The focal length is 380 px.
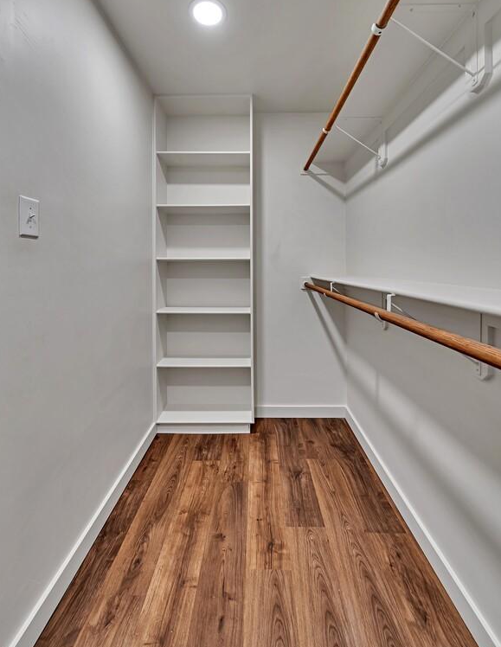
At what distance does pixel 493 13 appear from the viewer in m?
1.07

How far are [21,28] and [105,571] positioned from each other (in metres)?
1.74

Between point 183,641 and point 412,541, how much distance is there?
3.00ft

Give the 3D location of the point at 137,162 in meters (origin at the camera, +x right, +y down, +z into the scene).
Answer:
(-0.62, -0.89, 2.05)

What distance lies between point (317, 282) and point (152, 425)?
150 centimetres

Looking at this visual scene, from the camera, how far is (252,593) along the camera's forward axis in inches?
49.5

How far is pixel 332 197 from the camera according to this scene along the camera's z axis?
2680mm

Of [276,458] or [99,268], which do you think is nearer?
[99,268]

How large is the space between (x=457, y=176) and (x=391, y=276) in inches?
25.8

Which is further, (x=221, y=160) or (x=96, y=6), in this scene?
(x=221, y=160)

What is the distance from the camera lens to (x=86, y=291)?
1.45 m

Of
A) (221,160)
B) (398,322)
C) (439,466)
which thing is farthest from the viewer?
(221,160)

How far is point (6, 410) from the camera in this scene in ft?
3.26

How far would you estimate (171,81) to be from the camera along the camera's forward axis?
221 centimetres

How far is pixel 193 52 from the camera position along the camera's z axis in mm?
1910

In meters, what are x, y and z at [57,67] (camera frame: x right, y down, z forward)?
(-0.64, -0.85, 1.24)

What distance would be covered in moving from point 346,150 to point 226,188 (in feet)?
2.77

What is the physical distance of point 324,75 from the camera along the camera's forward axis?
2.12 meters

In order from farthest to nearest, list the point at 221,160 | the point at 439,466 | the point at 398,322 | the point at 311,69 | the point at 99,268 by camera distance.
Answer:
the point at 221,160, the point at 311,69, the point at 99,268, the point at 439,466, the point at 398,322

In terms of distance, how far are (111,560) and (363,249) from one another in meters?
2.01

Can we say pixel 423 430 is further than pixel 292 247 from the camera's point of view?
No

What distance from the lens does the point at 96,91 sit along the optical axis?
1.53m

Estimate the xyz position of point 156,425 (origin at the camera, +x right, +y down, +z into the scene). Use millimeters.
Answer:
(-627, 676, 2500)
